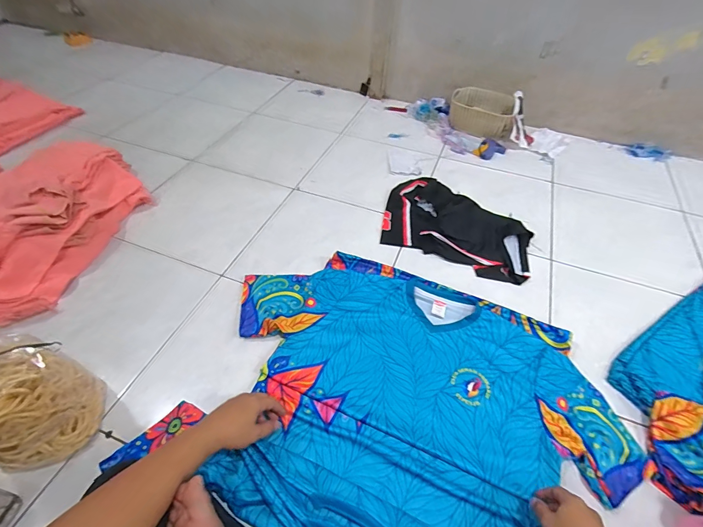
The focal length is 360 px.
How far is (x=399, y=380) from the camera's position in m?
0.74

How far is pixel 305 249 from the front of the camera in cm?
99.0

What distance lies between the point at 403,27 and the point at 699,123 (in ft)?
3.98

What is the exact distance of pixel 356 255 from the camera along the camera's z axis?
3.177ft

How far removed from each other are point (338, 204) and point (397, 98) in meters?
0.89

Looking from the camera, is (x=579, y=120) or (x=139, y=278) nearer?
(x=139, y=278)

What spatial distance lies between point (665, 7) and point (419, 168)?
3.113 feet

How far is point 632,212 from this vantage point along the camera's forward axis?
1176mm

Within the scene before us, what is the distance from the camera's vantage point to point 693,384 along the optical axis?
2.387ft

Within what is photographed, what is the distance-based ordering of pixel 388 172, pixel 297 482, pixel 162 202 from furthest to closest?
pixel 388 172 → pixel 162 202 → pixel 297 482

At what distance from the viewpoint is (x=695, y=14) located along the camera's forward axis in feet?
3.85

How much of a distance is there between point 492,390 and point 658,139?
138.1 centimetres

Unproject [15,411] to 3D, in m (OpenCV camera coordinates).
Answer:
(-0.478, 0.211, 0.508)

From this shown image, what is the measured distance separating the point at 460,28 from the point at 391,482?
5.335ft

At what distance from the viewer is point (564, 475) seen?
2.112 ft

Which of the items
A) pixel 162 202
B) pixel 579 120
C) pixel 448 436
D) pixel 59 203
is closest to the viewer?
pixel 448 436

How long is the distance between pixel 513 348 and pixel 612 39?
49.44 inches

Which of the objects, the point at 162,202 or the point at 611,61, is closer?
the point at 162,202

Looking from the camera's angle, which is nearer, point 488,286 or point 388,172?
point 488,286

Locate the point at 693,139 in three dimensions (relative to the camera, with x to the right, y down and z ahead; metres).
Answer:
(1.332, -0.482, 1.390)

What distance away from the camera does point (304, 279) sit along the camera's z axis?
899 millimetres

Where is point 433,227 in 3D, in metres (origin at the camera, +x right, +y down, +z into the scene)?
(0.239, -0.104, 1.033)

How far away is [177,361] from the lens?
0.76m
